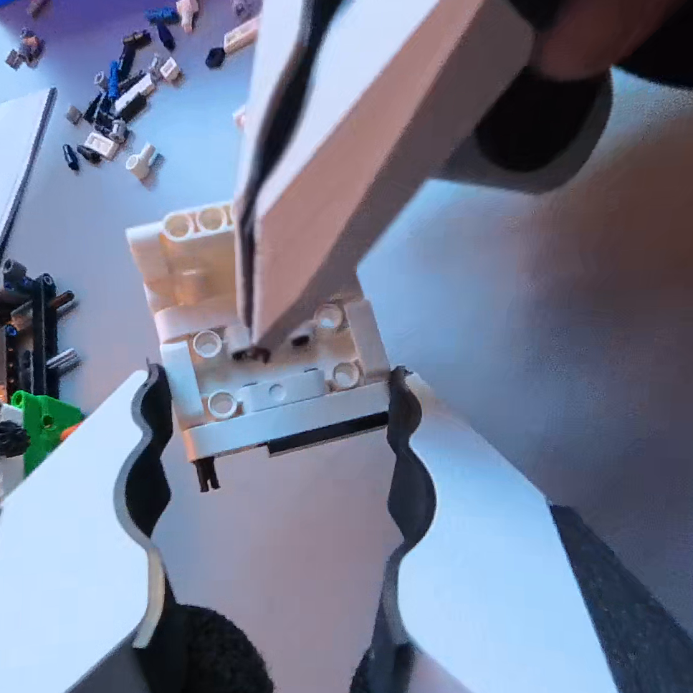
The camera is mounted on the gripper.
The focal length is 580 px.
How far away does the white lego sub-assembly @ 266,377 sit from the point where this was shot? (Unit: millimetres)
147
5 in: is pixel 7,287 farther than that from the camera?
Yes.
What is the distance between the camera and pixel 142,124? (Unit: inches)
11.7
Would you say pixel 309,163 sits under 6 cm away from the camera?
No.
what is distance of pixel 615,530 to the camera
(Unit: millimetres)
146
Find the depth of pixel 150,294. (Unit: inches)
5.7
